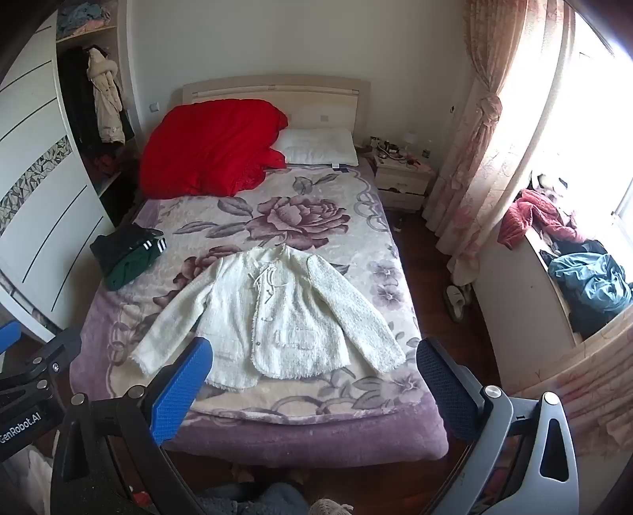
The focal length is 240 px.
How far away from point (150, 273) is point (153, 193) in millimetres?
566

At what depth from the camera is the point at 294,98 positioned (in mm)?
1322

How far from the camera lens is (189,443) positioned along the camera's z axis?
0.514m

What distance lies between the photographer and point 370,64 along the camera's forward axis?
1.191 metres

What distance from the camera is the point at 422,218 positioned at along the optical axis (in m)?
1.972

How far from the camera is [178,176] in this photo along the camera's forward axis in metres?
1.069

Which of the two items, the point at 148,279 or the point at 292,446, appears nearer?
the point at 292,446

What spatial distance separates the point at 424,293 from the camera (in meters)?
1.511

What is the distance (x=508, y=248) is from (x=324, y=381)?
126.0cm

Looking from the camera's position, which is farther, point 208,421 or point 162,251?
point 162,251

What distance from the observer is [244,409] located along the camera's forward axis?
57.7 centimetres

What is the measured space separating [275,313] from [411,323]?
1.555 ft

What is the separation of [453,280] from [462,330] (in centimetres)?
36.1

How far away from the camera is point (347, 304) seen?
0.824 m

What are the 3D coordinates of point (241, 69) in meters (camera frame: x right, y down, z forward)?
(-0.527, -1.289, 1.165)

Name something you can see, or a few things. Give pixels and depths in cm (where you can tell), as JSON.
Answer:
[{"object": "window ledge", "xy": [535, 290]}, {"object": "white tweed jacket", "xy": [277, 313], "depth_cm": 77.4}]

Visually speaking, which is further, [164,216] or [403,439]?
[164,216]

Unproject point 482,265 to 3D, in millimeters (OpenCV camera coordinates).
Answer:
(1056, -13, 1377)
